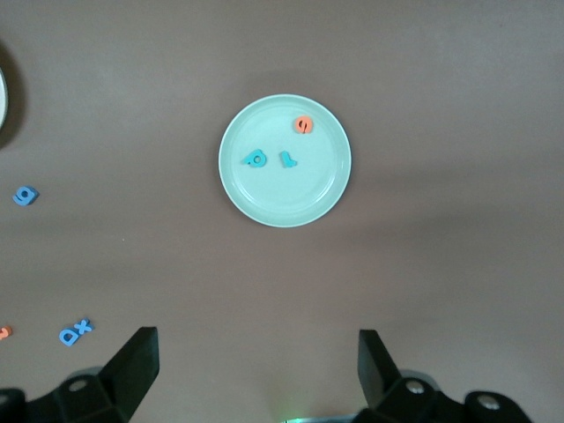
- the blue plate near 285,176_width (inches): 7.8
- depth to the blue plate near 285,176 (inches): 21.1
